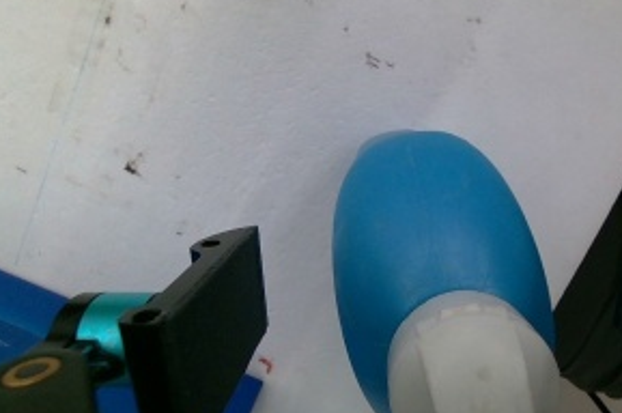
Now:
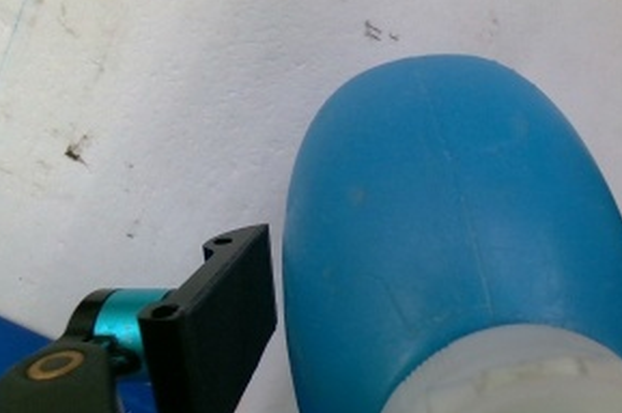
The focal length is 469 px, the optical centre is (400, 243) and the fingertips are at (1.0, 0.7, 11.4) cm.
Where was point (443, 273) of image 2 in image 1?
[423, 266]
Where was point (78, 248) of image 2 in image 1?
[137, 245]
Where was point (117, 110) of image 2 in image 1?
[165, 132]
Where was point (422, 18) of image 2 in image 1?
[414, 48]
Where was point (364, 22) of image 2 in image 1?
[366, 53]
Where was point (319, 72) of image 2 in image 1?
[330, 95]
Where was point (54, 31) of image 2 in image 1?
[113, 69]
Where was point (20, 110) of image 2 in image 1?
[87, 134]
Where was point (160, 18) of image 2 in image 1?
[198, 55]
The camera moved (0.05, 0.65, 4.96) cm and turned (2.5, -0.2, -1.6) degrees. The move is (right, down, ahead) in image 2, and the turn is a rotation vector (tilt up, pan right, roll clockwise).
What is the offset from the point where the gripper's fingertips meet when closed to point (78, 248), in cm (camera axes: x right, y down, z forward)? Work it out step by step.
Same point in image 1: (137, 245)
Lens distortion: small
With the camera's turn undone = (137, 245) rotated by (-2.5, 0.2, 1.6) degrees = (139, 258)
Shift in x = 139 - 78 = 61 px
Pixels from centre = 139 - 400 = -261 px
Depth = (focal length · move right - pixels from centre · move ahead) / shift = (469 · 0.05 - (-261) · 4.96) / 61 = (23.45 - (-1294.56)) / 61 = 1318.01 / 61 = 21.6 cm
Right of the camera = (x - centre x) · depth / focal length = (78 - 400) · 21.6 / 469 = -14.8 cm
Down from the camera = (y - centre y) · depth / focal length = (248 - 243) · 21.6 / 469 = 0.2 cm
From the fingertips = (right, down, depth) - fingertips = (-14.8, 0.2, 21.6) - (1.0, 0.7, 11.4) = (-15.8, -0.5, 10.2) cm
Between the fingers? no
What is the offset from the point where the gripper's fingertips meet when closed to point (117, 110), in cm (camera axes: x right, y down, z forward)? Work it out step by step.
Same point in image 1: (165, 132)
Lens distortion: small
With the camera's turn undone = (165, 132) rotated by (-2.5, 0.2, 1.6) degrees = (172, 147)
Shift in x = 172 - 117 = 55 px
Pixels from centre = 172 - 400 = -228 px
Depth = (focal length · move right - pixels from centre · move ahead) / shift = (469 · 0.05 - (-228) · 4.96) / 55 = (23.45 - (-1130.88)) / 55 = 1154.33 / 55 = 21.0 cm
Right of the camera ≈ -12.9 cm
Down from the camera ≈ -6.0 cm
From the fingertips = (right, down, depth) - fingertips = (-12.9, -6.0, 21.0) - (1.0, 0.7, 11.4) = (-13.9, -6.7, 9.6) cm
Between the fingers? no
